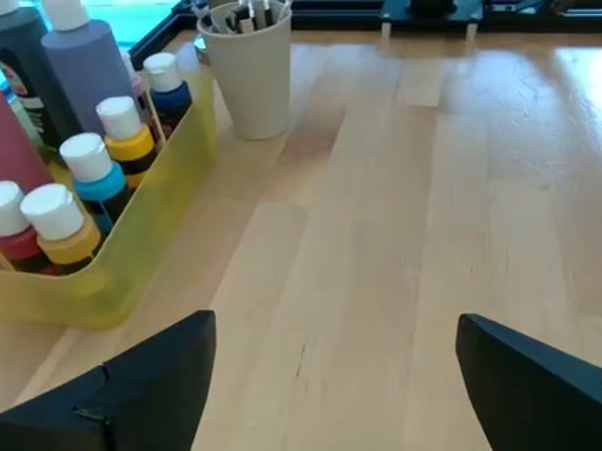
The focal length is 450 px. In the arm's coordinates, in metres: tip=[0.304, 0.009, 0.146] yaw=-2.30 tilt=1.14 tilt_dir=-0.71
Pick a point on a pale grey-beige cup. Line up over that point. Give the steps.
Pale grey-beige cup: at (251, 69)
Where the gripper would land: below the image
Error right in the image ≈ -0.051 m
Error up in the image ≈ 0.327 m
Image right, in the arm's axes = (cos(yaw), sin(yaw)) = (cos(-2.30), sin(-2.30)) = (-0.666, -0.746)
Image up, in the arm's axes = (-sin(yaw), cos(yaw)) = (0.746, -0.666)
Move = error right × image right + error up × image up = -0.051 × (-0.666, -0.746) + 0.327 × (0.746, -0.666) = (0.278, -0.180) m
New position = tip + move = (0.304, 0.009) + (0.278, -0.180) = (0.582, -0.171) m
Distance to move = √(0.278² + (-0.180)²) = 0.331 m
Already lined up (within 0.02 m)? 0.331 ≥ 0.02, so no
